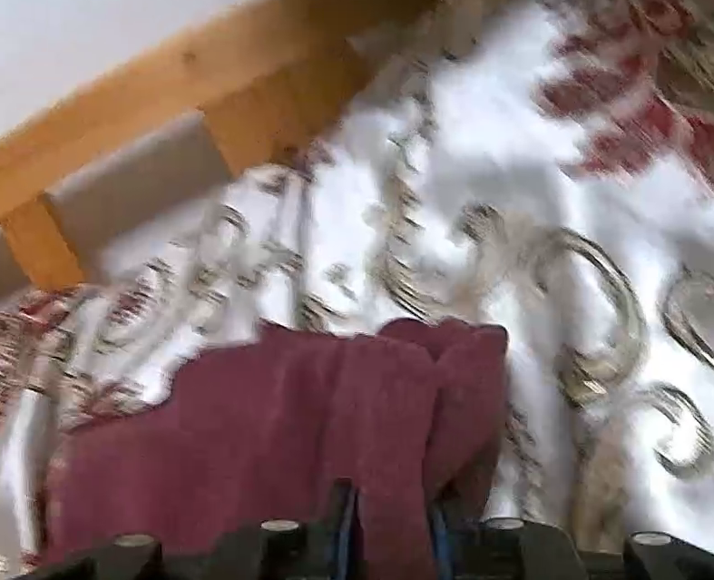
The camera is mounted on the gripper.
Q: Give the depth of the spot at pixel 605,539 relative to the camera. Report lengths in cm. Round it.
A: About 18 cm.
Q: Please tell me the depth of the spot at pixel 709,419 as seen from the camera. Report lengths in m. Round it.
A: About 0.17 m.
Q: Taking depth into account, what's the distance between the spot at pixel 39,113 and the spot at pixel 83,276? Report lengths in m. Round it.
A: About 0.14 m.
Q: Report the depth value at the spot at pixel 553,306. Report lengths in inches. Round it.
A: About 9 in.
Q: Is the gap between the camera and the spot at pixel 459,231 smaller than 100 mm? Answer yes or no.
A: No.
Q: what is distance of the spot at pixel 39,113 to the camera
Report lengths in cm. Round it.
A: About 47 cm.
